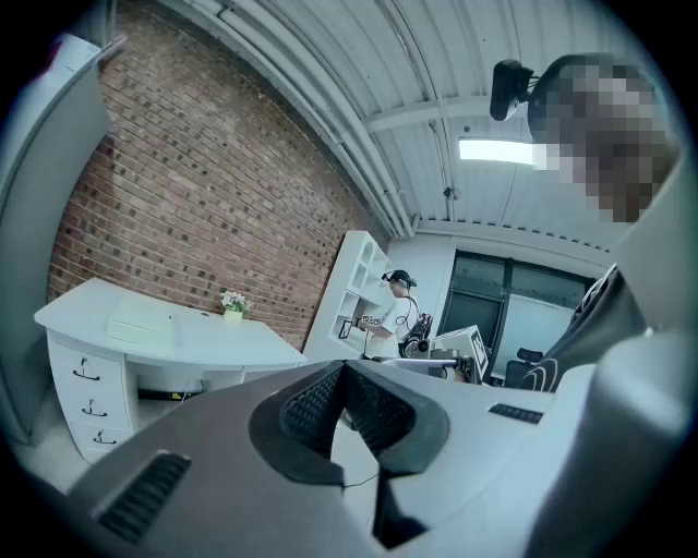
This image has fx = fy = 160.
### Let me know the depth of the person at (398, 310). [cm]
132.5 cm

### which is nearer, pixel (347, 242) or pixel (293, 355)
Pixel (293, 355)

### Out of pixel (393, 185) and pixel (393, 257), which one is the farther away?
Pixel (393, 257)

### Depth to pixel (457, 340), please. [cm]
19.2 cm

